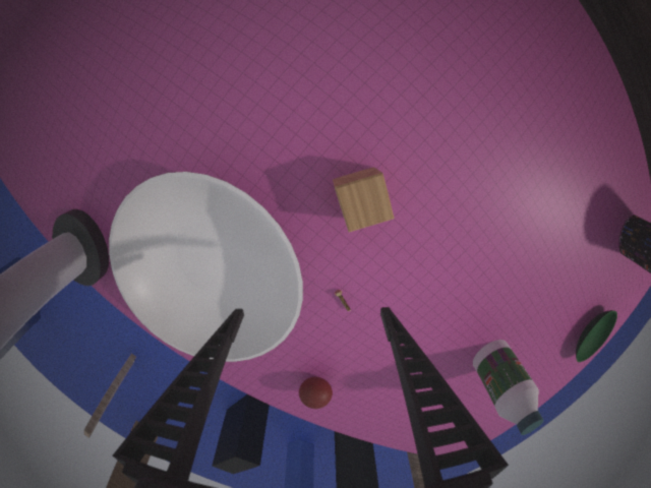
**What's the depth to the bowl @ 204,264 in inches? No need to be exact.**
9 inches

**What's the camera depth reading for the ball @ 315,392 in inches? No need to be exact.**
11 inches

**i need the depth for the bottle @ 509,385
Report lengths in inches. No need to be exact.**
9 inches

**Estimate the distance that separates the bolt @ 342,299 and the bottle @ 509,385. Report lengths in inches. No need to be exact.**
9 inches

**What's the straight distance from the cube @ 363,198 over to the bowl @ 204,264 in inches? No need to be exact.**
6 inches

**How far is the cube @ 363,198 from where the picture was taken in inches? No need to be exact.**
7 inches

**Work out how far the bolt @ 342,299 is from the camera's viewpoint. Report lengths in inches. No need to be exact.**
10 inches

